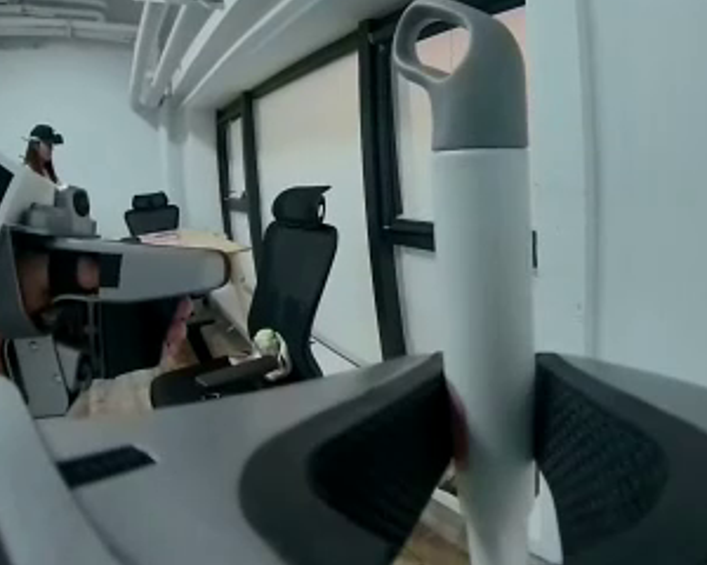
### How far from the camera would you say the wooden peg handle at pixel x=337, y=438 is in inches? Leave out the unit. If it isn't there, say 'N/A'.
N/A

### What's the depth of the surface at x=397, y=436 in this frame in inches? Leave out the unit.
4

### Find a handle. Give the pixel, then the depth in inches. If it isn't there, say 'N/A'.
x=474, y=253, 3 inches

